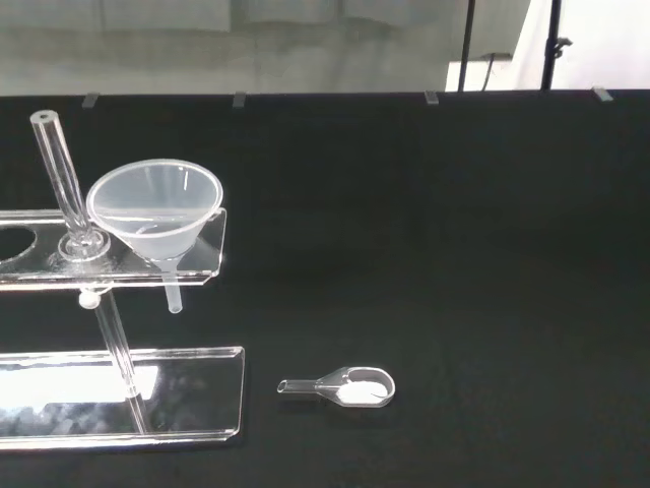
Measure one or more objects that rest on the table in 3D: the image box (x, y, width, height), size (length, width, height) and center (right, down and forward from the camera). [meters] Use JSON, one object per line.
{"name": "clear plastic scoop", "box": [277, 367, 118, 41], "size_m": [0.105, 0.029, 0.018], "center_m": [0.011, 0.131, 0.564]}

